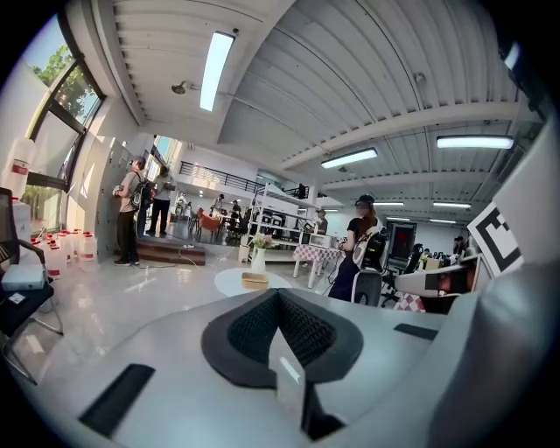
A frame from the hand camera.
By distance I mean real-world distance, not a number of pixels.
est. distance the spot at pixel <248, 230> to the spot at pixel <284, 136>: 238 cm.
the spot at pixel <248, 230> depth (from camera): 341 cm.
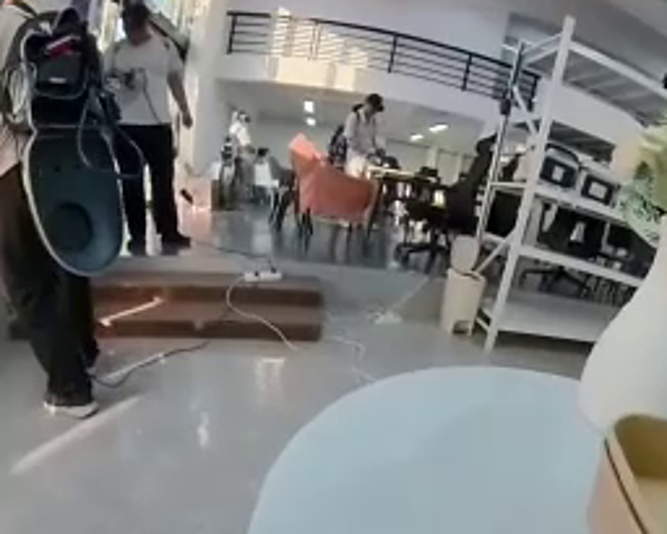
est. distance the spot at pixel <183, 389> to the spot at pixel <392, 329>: 131 cm.
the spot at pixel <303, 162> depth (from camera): 332 cm.
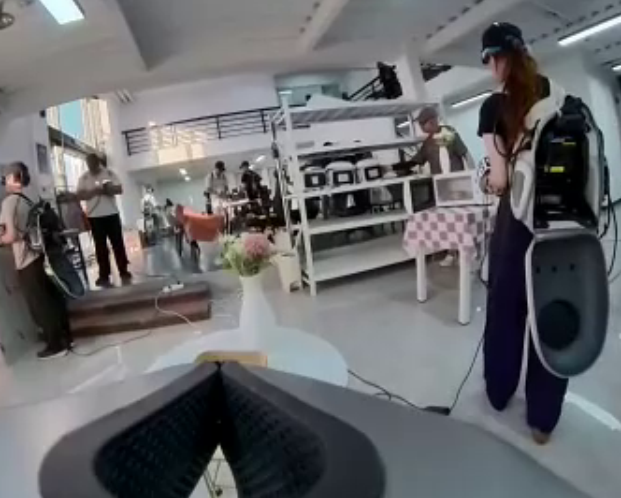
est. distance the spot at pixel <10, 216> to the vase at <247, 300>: 222 cm.
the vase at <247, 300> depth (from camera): 70 cm.
